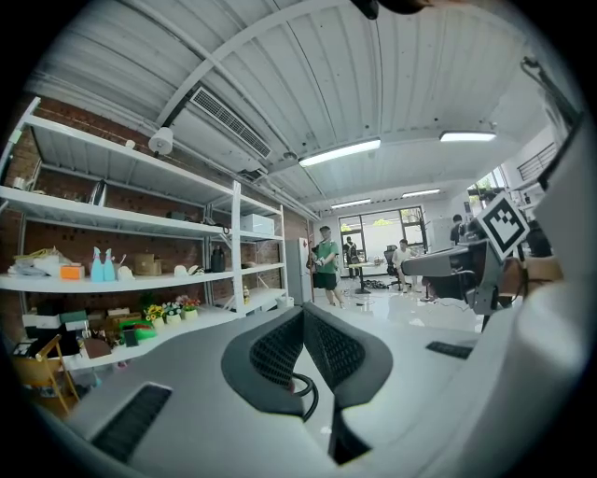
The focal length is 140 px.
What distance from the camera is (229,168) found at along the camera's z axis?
1.921m

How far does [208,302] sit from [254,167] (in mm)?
2034

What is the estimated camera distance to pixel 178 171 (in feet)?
2.721

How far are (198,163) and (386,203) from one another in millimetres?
6187

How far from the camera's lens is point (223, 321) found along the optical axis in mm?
1061

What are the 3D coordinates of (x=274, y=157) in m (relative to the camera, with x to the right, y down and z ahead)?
(-0.470, -1.477, 2.299)

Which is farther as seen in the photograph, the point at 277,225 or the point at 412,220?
the point at 412,220

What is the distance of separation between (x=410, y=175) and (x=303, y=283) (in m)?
3.939

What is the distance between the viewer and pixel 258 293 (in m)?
2.003

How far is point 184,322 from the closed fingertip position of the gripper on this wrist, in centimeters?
147.0

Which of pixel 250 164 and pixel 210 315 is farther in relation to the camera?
pixel 250 164

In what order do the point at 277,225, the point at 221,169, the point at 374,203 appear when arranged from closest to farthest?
the point at 221,169
the point at 277,225
the point at 374,203

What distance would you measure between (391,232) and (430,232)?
1.627m

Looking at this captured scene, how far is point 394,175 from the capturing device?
3063mm

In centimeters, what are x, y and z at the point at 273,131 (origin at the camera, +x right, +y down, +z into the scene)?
(-38.8, -155.0, 170.6)

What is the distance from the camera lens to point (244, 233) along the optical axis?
1.501 metres

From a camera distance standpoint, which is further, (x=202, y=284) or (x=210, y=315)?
(x=202, y=284)

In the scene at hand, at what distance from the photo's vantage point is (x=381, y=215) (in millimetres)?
5405

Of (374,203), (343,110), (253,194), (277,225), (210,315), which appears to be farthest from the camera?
(374,203)

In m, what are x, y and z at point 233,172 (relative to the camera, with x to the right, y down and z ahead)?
(-1.086, -1.086, 2.025)

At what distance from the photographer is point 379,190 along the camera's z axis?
356.9cm

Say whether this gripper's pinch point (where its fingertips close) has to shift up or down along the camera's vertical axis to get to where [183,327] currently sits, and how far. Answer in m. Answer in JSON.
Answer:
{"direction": "down", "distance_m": 0.667}

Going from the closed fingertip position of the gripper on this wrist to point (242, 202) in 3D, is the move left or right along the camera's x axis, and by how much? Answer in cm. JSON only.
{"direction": "left", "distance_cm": 73.9}

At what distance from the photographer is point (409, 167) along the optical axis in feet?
8.751

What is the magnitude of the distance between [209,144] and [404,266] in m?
2.128

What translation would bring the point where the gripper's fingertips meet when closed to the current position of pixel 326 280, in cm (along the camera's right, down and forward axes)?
(46.4, 72.2, 245.1)

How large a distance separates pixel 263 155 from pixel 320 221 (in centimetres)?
440.8
